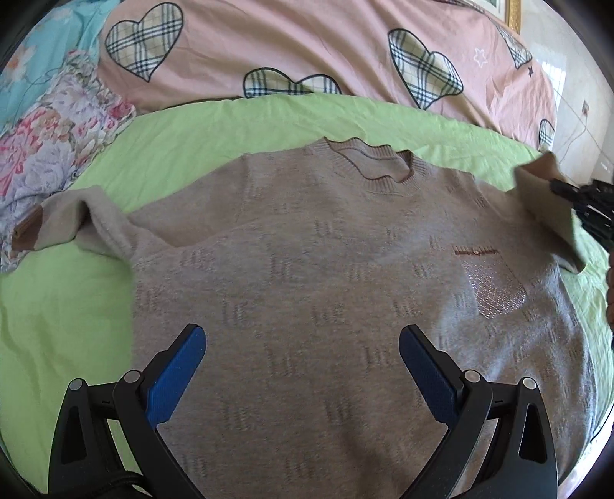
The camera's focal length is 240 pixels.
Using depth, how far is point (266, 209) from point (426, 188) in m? About 0.222 metres.
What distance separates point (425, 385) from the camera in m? About 0.075 metres.
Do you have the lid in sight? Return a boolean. False
